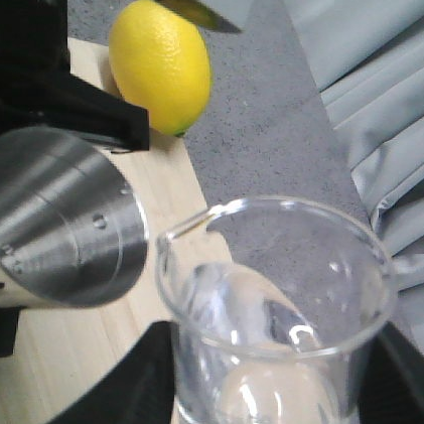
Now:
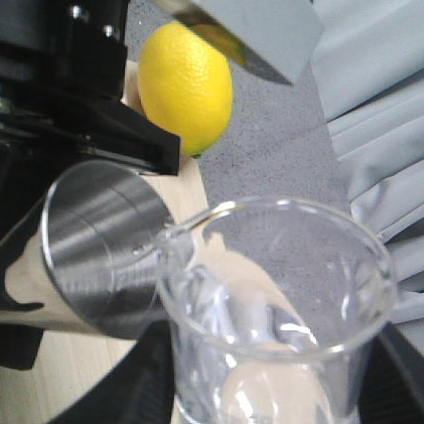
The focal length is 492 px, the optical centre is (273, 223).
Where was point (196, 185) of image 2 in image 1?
[186, 167]
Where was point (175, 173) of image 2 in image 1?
[147, 148]
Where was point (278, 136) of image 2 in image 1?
[269, 110]
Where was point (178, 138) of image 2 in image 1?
[145, 111]
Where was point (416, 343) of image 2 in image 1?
out of view
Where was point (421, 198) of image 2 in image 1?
[422, 158]
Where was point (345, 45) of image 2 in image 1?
[330, 10]
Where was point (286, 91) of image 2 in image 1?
[274, 63]
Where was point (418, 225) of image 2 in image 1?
[422, 185]
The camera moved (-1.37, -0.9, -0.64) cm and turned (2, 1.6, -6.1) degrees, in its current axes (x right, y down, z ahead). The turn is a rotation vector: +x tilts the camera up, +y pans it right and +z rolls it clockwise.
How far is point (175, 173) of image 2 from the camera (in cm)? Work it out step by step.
Same point in image 1: (147, 148)
Lens distortion: small
Corrected for the turn = (147, 148) rotated by (-2, -1.6, 6.1) degrees = (141, 151)
Parallax in x = 141 - 175 = -34 px
Pixels from centre = 141 - 273 = -132 px
Depth = (focal length × move right - pixels from centre × move ahead) / parallax = (492 × (-1.37) - (-132) × (-0.64)) / (-34) = (-674.04 - 84.48) / (-34) = -758.52 / (-34) = 22.3 cm
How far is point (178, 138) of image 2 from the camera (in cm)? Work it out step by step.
Same point in image 1: (145, 111)
Lens distortion: small
Corrected for the turn = (145, 111) rotated by (-2, -1.6, 6.1) degrees = (143, 115)
Parallax in x = 143 - 178 = -35 px
Pixels from centre = 143 - 273 = -130 px
Depth = (focal length × move right - pixels from centre × move ahead) / parallax = (492 × (-1.37) - (-130) × (-0.64)) / (-35) = (-674.04 - 83.2) / (-35) = -757.24 / (-35) = 21.6 cm
